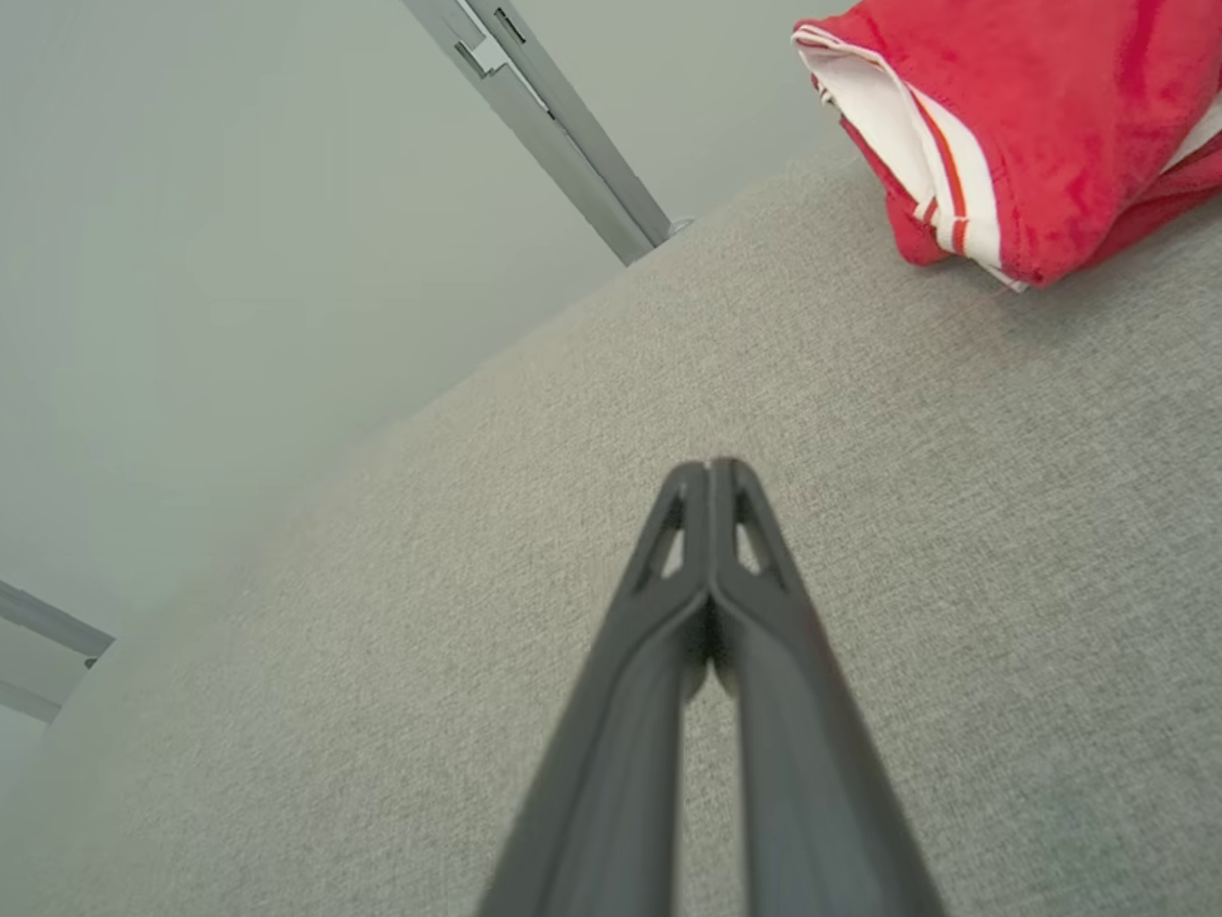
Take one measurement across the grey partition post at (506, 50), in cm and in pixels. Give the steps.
Real size ≈ 7.1 cm
Opposite edges: (470, 81), (531, 31)
Apparent size = √((531 - 470)² + (81 - 31)²) = 79 px
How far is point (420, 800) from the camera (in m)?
0.244
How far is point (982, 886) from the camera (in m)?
0.146
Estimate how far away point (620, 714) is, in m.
0.065
